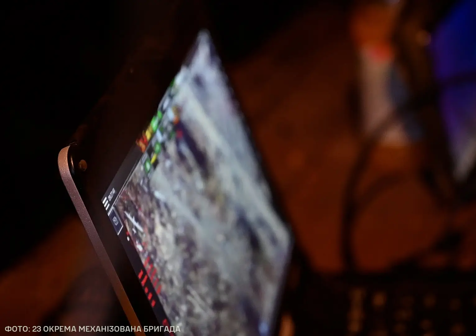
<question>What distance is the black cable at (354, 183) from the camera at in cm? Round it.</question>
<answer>81 centimetres</answer>
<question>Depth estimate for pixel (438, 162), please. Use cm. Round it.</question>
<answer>90 centimetres</answer>
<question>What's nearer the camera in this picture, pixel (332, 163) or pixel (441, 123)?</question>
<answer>pixel (441, 123)</answer>
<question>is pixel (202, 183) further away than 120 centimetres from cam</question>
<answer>nope</answer>
